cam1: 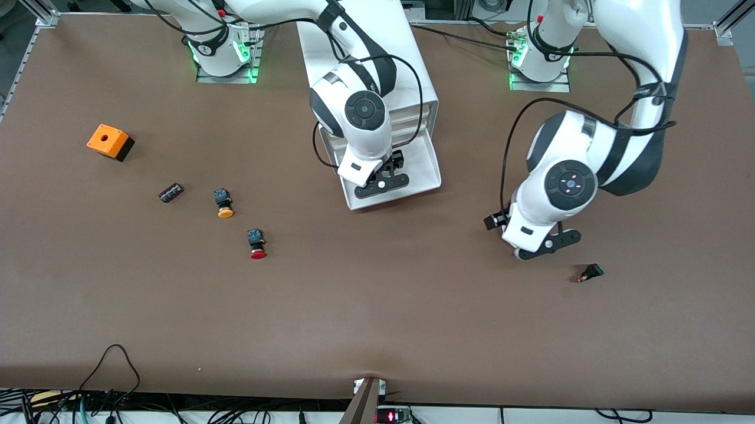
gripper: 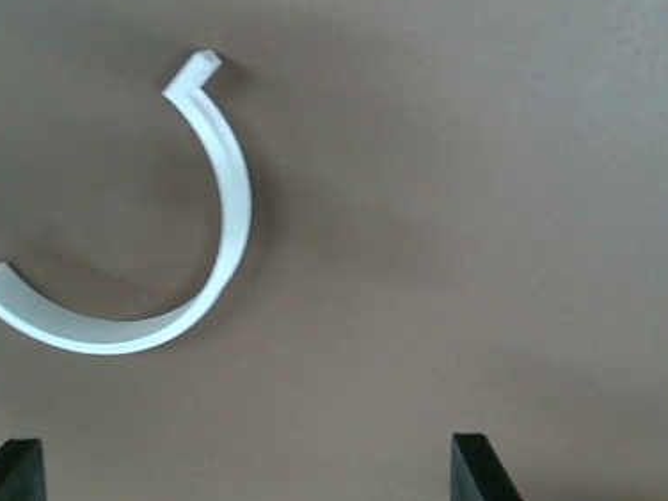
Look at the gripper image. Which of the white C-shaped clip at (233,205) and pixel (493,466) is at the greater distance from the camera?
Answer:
the white C-shaped clip at (233,205)
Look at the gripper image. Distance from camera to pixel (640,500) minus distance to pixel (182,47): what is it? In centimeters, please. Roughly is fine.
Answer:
about 6 centimeters
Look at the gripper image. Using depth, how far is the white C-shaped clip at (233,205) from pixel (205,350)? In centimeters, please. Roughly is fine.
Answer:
about 9 centimeters
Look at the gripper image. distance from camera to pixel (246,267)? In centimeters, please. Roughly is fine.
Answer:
about 35 centimeters
